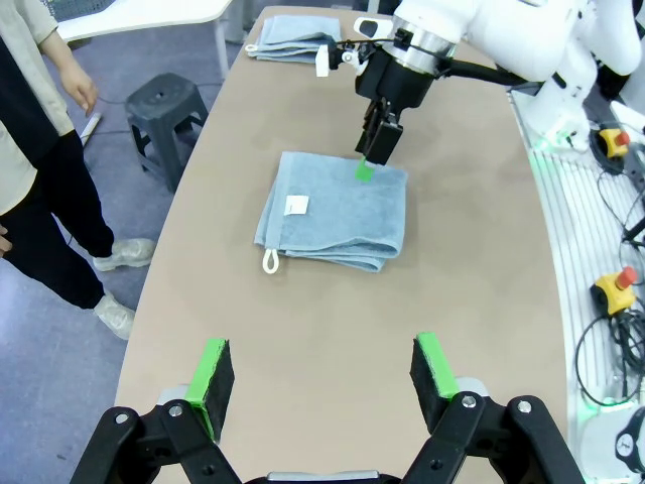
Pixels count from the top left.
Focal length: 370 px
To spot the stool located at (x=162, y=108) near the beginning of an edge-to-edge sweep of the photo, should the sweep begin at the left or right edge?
left
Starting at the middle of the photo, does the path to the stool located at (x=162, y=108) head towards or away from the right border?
away from
